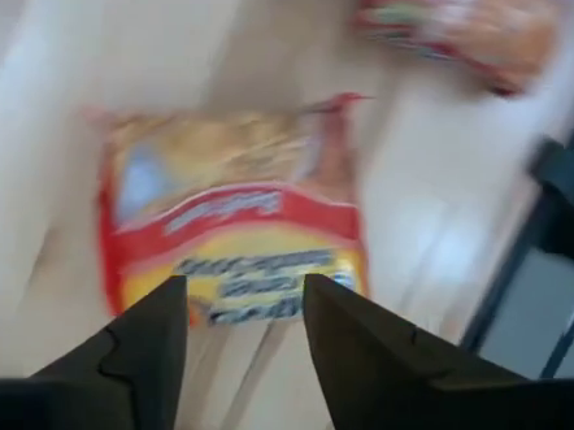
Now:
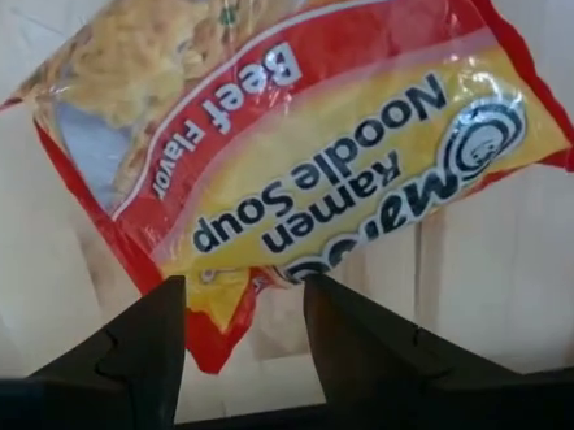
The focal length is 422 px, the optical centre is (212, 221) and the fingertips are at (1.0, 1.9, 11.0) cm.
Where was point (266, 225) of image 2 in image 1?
[222, 279]
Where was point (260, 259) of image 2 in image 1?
[208, 296]
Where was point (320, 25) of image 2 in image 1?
[299, 195]
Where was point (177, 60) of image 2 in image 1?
[221, 166]
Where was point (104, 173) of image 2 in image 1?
[138, 200]
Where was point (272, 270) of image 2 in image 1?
[209, 307]
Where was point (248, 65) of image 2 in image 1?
[257, 191]
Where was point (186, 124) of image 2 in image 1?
[209, 200]
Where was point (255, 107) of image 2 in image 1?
[247, 213]
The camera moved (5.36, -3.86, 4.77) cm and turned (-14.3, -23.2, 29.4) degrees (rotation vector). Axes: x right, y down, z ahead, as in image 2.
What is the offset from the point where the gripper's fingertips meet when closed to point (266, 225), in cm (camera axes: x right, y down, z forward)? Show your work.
Match in image 1: (222, 279)
Lens distortion: small
Without the rotation = (222, 279) rotated by (14.3, 23.2, -29.4) degrees = (401, 116)
Parallax in x = 401 − 266 = 135 px
Pixels from centre = 401 − 212 = 189 px
Depth = (focal length × move right − pixels from centre × move ahead) ÷ parallax = (422 × 5.36 − 189 × 4.77) ÷ 135 = (2261.92 − 901.53) ÷ 135 = 1360.39 ÷ 135 = 10.1 cm
Right of the camera = (x − centre x) × depth ÷ focal length = (266 − 212) × 10.1 ÷ 422 = 1.3 cm
Down from the camera = (y − centre y) × depth ÷ focal length = (225 − 221) × 10.1 ÷ 422 = 0.1 cm
Offset = (right, down, depth) − fingertips = (1.3, 0.1, 10.1) − (1.0, 1.9, 11.0) = (0.3, -1.8, -0.9) cm
Between the fingers? no
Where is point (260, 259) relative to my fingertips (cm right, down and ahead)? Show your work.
Match in image 1: (208, 296)
Lens distortion: small
Without the rotation = (208, 296) rotated by (14.3, 23.2, -29.4) degrees = (394, 140)
Parallax in x = 394 − 260 = 134 px
Pixels from centre = 394 − 212 = 182 px
Depth = (focal length × move right − pixels from centre × move ahead) ÷ parallax = (422 × 5.36 − 182 × 4.77) ÷ 134 = (2261.92 − 868.14) ÷ 134 = 1393.78 ÷ 134 = 10.4 cm
Right of the camera = (x − centre x) × depth ÷ focal length = (260 − 212) × 10.4 ÷ 422 = 1.2 cm
Down from the camera = (y − centre y) × depth ÷ focal length = (259 − 221) × 10.4 ÷ 422 = 0.9 cm
Offset = (right, down, depth) − fingertips = (1.2, 0.9, 10.4) − (1.0, 1.9, 11.0) = (0.2, -1.0, -0.6) cm
Between the fingers? maybe
